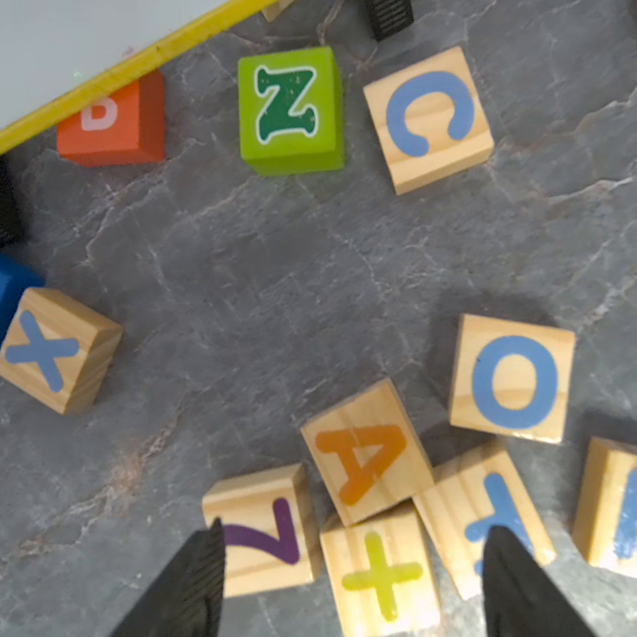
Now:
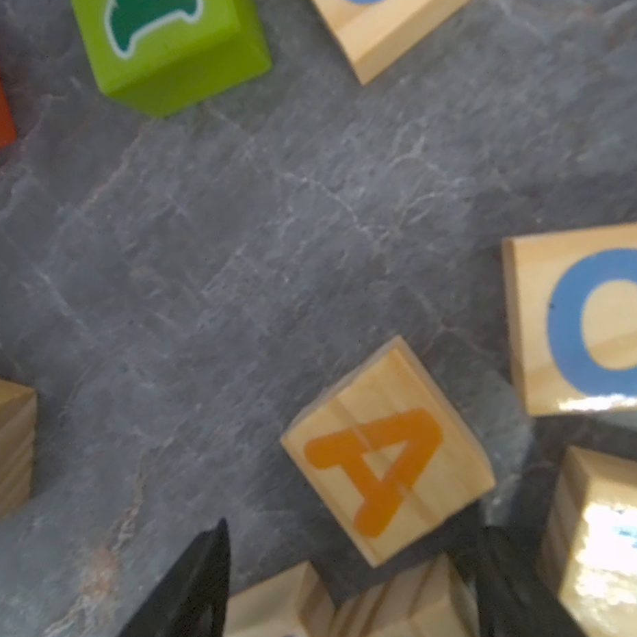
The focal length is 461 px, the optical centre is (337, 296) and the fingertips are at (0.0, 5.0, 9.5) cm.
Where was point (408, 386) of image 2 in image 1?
[390, 409]
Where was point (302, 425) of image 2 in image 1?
[317, 421]
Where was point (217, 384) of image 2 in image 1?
[252, 358]
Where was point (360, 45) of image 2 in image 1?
[402, 177]
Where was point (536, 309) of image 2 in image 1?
[469, 359]
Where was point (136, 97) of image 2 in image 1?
[257, 164]
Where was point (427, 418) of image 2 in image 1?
[399, 432]
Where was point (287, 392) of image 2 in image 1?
[298, 375]
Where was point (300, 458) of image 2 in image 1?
[310, 443]
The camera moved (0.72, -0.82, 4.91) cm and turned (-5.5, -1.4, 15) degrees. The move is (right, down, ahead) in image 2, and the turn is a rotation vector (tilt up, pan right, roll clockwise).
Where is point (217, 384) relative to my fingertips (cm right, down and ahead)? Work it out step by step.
Same point in image 1: (252, 358)
Lens distortion: small
Corrected for the turn = (252, 358) rotated by (5.5, 1.4, -15) degrees = (277, 332)
Shift in x = 277 - 217 = 60 px
Pixels from centre = 277 - 337 = -60 px
Depth = (focal length * move right - pixels from centre * move ahead) / shift = (461 * 0.72 - (-60) * 4.91) / 60 = (331.92 - (-294.6)) / 60 = 626.52 / 60 = 10.4 cm
Right of the camera = (x - centre x) * depth / focal length = (217 - 337) * 10.4 / 461 = -2.7 cm
Down from the camera = (y - centre y) * depth / focal length = (384 - 296) * 10.4 / 461 = 2.0 cm
From the fingertips = (right, down, depth) - fingertips = (-2.7, 2.0, 10.4) - (0.0, 5.0, 9.5) = (-2.7, -3.0, 0.9) cm
Between the fingers? no
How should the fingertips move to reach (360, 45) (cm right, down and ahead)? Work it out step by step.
Same point in image 1: (402, 177)
Lens distortion: small
Corrected for the turn = (402, 177) rotated by (5.5, 1.4, -15) degrees = (376, 114)
Shift in y = 114 - 45 = 69 px
Pixels from centre = 114 - 296 = -182 px
Depth = (focal length * move down - pixels from centre * move ahead) / shift = (461 * (-0.82) - (-182) * 4.91) / 69 = (-378.02 - (-893.62)) / 69 = 515.6 / 69 = 7.5 cm
Right of the camera ~ 0.4 cm
Down from the camera ~ -3.8 cm
From the fingertips = (right, down, depth) - fingertips = (0.4, -3.8, 7.5) - (0.0, 5.0, 9.5) = (0.4, -8.8, -2.0) cm
Between the fingers? no
